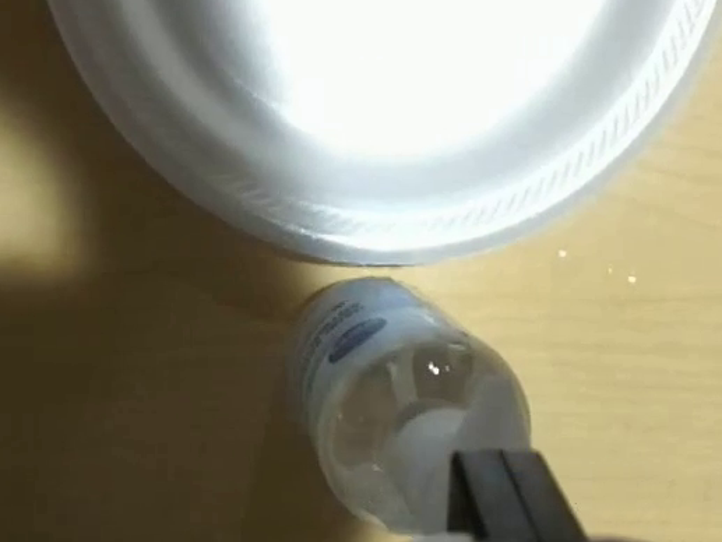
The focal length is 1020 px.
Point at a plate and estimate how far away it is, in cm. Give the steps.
Pixel: (133, 81)
Endpoints: (87, 83), (686, 83)
Size in pixels = 686 − 87 = 599 px
Actual size ≈ 19.6 cm
Distance from the camera = focal length × actual size ÷ size in pixels = 1020 × 19.6 ÷ 599 = 33.4 cm
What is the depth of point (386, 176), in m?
0.339
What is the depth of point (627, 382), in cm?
38.4
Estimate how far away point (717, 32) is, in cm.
34.3
